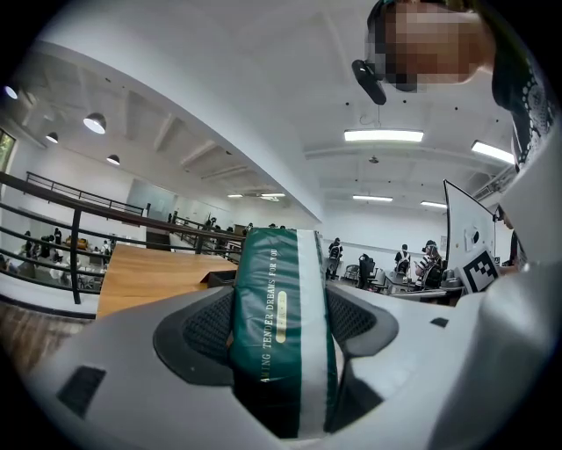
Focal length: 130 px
Could you estimate how far point column 230, row 149 is from the camera? 1.67 m
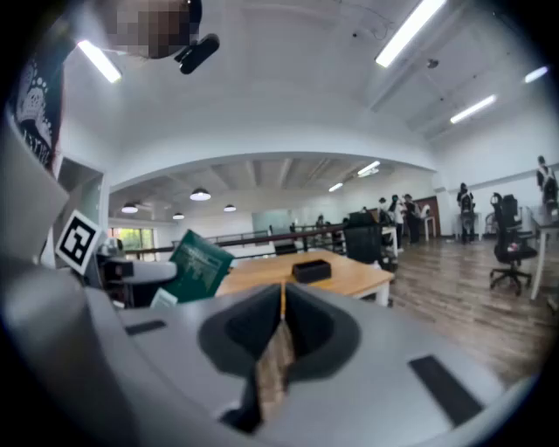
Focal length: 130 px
Could you estimate how far the container at pixel column 312, row 271 is from the camera? 0.71 m
